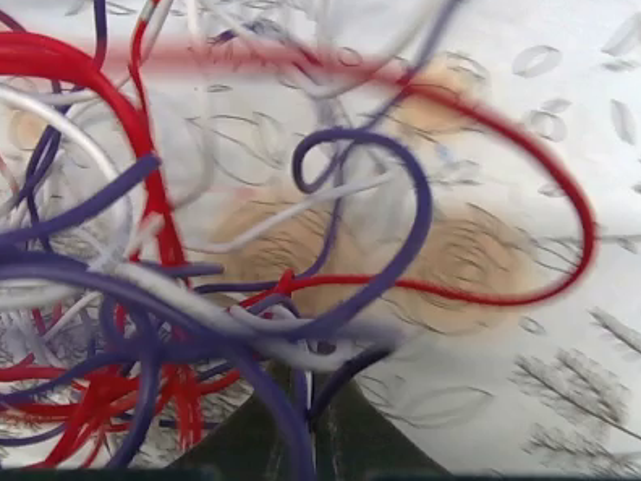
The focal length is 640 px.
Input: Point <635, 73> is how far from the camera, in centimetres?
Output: 13 cm
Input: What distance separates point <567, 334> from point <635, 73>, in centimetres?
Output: 6 cm
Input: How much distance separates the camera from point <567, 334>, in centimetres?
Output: 14 cm
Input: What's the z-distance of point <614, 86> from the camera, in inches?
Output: 5 in
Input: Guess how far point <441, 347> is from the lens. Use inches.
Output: 6 in
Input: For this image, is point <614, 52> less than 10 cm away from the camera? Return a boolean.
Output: False
